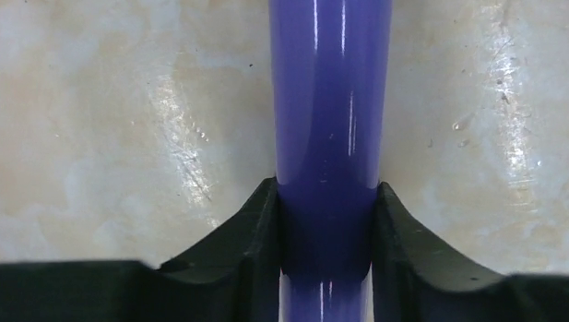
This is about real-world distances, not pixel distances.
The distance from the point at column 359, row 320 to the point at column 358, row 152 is 6 cm.
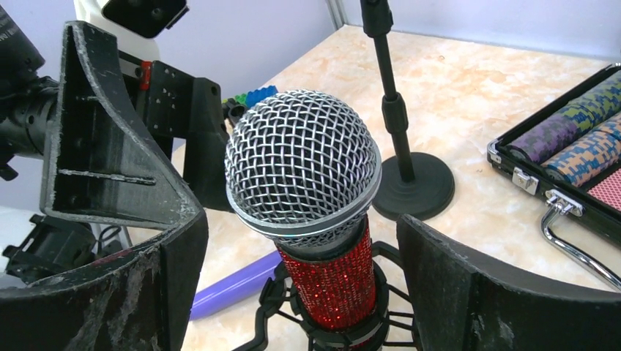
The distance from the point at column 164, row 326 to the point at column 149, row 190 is 8 cm.
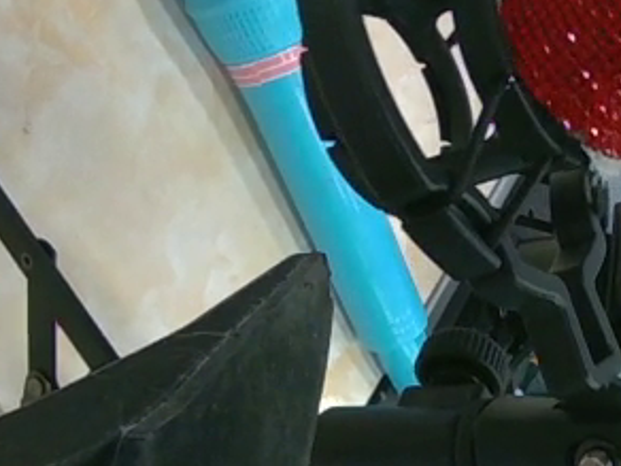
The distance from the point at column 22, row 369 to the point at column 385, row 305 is 15 cm.
